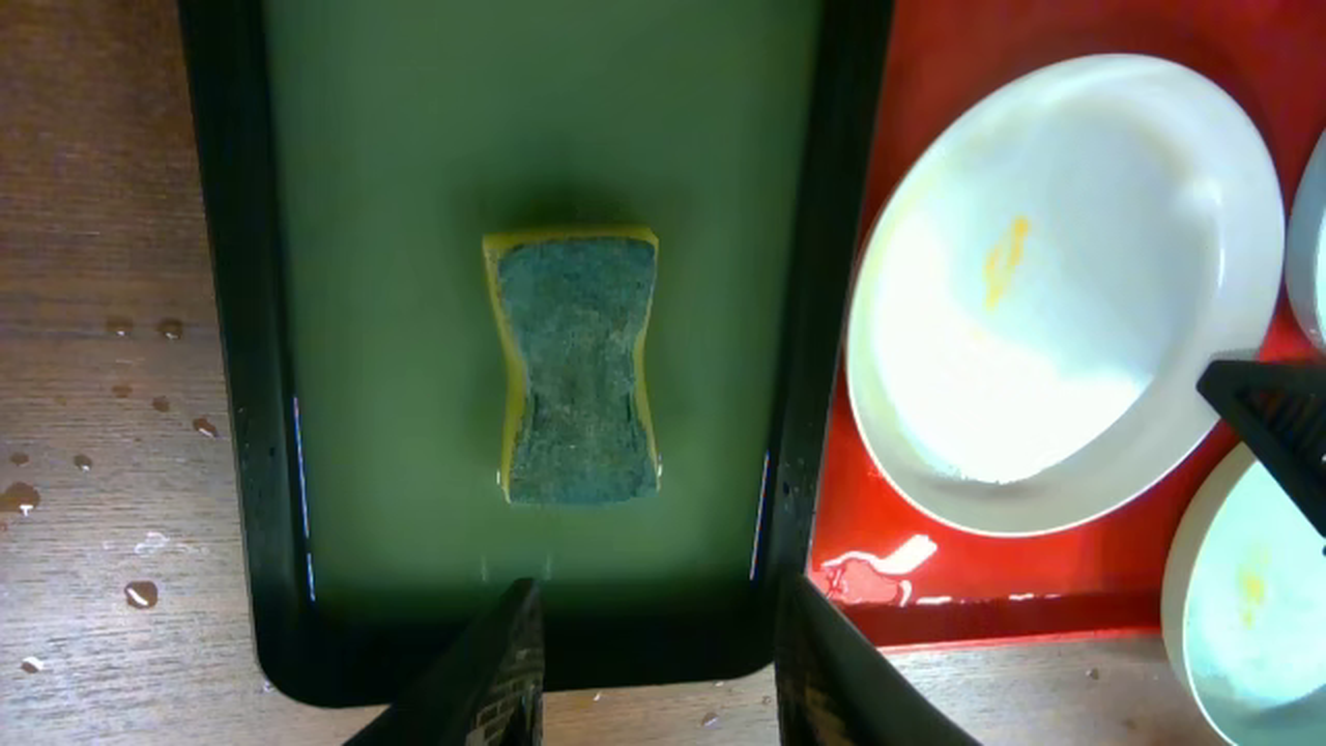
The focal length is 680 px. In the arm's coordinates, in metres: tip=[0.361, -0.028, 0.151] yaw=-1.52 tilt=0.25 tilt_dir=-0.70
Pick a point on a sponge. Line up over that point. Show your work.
Sponge: pixel (568, 276)
Where the gripper would land: (592, 370)
Gap right in the picture ≈ -0.006 m
Gap up in the picture ≈ 0.030 m
Picture right, in the arm's axes = (cos(yaw), sin(yaw)) = (cos(-1.52), sin(-1.52)) = (0.051, -0.999)
Picture up, in the arm's axes = (-sin(yaw), cos(yaw)) = (0.999, 0.051)
Move = gap right × picture right + gap up × picture up = -0.006 × (0.051, -0.999) + 0.030 × (0.999, 0.051) = (0.030, 0.008) m
New position = tip + move = (0.361, -0.028) + (0.030, 0.008) = (0.391, -0.020) m
Length of the move = √(0.030² + 0.008²) = 0.031 m
Already lined up (within 0.02 m)? 0.031 ≥ 0.02, so no
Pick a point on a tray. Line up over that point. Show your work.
Tray: pixel (937, 587)
Where the gripper would land: (592, 370)
Gap right in the picture ≈ 0.159 m
Gap up in the picture ≈ -0.119 m
Picture right, in the arm's axes = (cos(yaw), sin(yaw)) = (cos(-1.52), sin(-1.52)) = (0.051, -0.999)
Picture up, in the arm's axes = (-sin(yaw), cos(yaw)) = (0.999, 0.051)
Move = gap right × picture right + gap up × picture up = 0.159 × (0.051, -0.999) + (-0.119) × (0.999, 0.051) = (-0.111, -0.165) m
New position = tip + move = (0.361, -0.028) + (-0.111, -0.165) = (0.250, -0.193) m
Length of the move = √((-0.111)² + (-0.165)²) = 0.199 m
Already lined up (within 0.02 m)? 0.199 ≥ 0.02, so no
